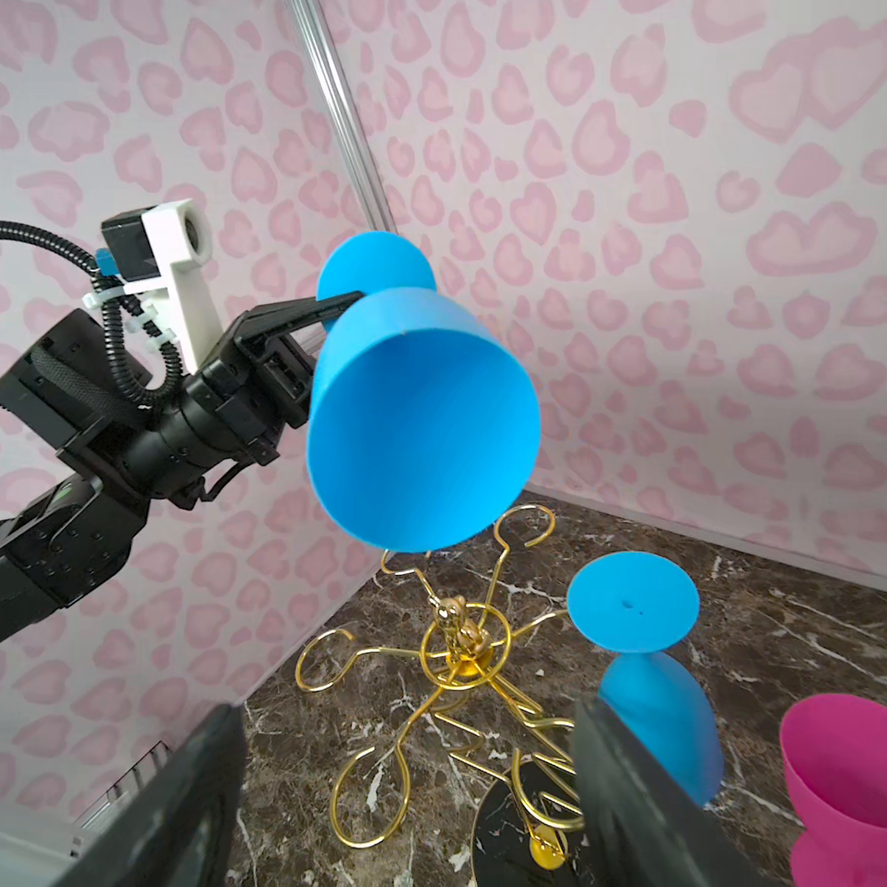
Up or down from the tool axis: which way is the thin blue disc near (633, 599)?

down

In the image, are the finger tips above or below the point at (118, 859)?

above

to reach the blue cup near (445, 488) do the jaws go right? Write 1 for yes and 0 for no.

1

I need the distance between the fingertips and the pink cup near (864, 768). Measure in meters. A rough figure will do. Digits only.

0.45

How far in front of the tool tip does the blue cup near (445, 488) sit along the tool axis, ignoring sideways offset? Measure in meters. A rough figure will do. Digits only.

0.09

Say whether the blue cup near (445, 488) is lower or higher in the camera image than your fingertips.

higher

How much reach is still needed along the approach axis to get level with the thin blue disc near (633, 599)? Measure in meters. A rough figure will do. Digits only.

0.18

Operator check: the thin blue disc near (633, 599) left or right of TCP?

right

